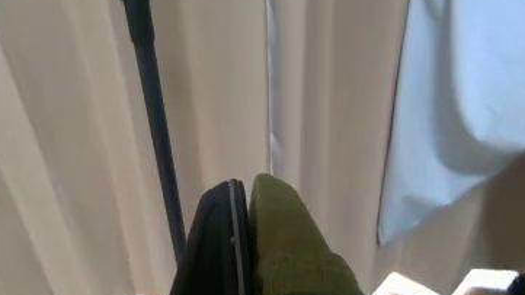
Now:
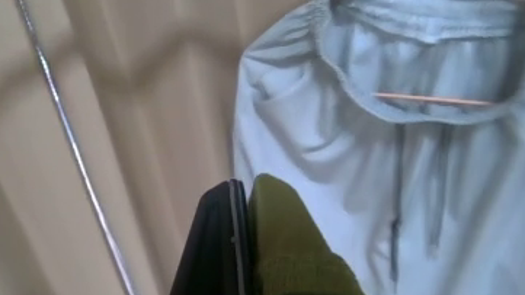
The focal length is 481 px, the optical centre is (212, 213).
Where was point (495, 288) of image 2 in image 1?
out of view
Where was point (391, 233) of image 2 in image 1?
out of view
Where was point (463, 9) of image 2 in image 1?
out of view
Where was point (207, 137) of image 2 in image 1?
out of view
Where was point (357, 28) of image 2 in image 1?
out of view
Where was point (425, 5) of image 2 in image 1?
out of view
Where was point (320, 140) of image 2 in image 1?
out of view
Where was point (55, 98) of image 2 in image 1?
out of view
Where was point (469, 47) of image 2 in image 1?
out of view
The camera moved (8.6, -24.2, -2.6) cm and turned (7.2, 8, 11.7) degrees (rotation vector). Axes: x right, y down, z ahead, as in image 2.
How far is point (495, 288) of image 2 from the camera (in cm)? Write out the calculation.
Same point in image 1: out of view, so can't triangulate
Depth ~ 55.8 cm
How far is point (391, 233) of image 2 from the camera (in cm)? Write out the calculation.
Same point in image 1: out of view, so can't triangulate
Depth ~ 60.7 cm
